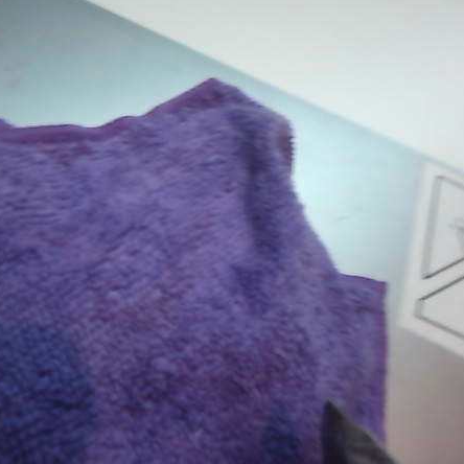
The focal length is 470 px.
What two moves in the plane normal to the approach direction would put the TCP in line with the rag at pixel [128, 315] (cm)?
left by 0.3; up by 0.6

From the hand camera, give the lid at pixel [4, 63]'s vertical offset from the gripper centerline. Answer in cm.
up by 4.3

Looking at the gripper, is the lid at pixel [4, 63] off to its left or its right?
left

remaining gripper advance to the rag at pixel [128, 315] (cm)?
2.6

How far away does the lid at pixel [4, 63] sit from the point where this was shot (cm)?
20.4

